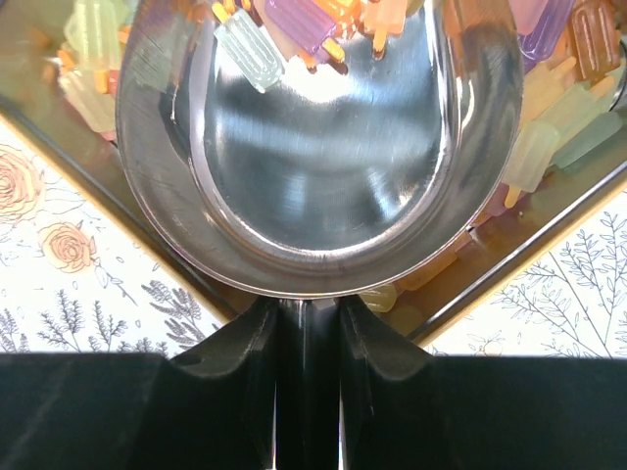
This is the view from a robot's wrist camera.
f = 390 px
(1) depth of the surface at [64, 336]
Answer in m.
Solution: 0.207
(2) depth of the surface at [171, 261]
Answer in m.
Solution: 0.142
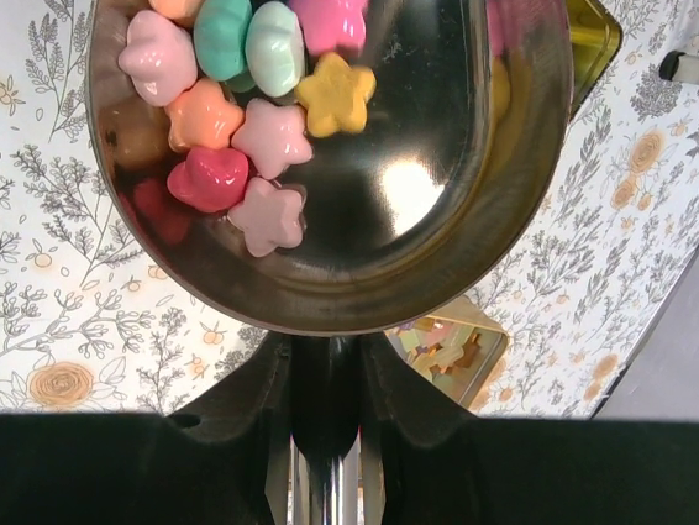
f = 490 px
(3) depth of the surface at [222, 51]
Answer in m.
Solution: 0.106
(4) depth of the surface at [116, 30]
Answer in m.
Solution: 0.106
